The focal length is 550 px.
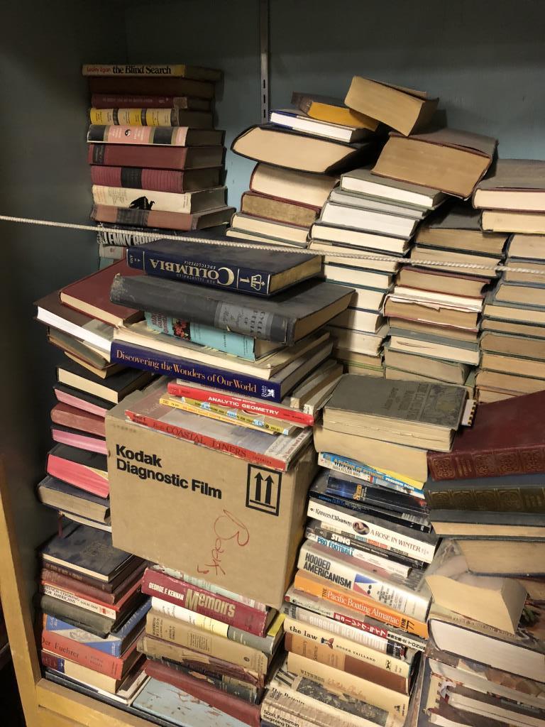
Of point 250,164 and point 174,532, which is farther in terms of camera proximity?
point 250,164

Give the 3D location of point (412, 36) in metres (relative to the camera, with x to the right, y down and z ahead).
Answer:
(0.27, -0.62, 1.05)

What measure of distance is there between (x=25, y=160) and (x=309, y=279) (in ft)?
1.95

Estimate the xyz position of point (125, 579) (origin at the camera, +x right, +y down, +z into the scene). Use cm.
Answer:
(-31, 46, 119)

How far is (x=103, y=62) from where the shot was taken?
1230 millimetres

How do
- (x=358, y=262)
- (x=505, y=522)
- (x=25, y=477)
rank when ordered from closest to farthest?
(x=505, y=522)
(x=358, y=262)
(x=25, y=477)

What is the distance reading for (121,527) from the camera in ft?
3.45

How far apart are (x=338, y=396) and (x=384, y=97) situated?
498 mm

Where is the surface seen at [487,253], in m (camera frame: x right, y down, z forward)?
(0.35, -0.18, 0.90)

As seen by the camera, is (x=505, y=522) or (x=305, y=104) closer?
(x=505, y=522)

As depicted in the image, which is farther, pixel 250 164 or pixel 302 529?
pixel 250 164

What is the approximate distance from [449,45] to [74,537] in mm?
1267

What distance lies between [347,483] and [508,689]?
0.39 metres

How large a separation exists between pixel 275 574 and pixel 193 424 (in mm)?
293

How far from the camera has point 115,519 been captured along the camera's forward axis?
1.05 metres

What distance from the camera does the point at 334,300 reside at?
0.91 metres

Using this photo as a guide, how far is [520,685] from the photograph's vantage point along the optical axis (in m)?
0.83

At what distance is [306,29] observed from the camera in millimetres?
1119

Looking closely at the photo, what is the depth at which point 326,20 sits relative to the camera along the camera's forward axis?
3.61 feet

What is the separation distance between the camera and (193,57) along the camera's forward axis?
1.22 metres

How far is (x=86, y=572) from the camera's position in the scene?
45.6 inches

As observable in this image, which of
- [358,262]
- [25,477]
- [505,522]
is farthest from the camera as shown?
[25,477]

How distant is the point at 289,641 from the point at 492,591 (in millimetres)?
416
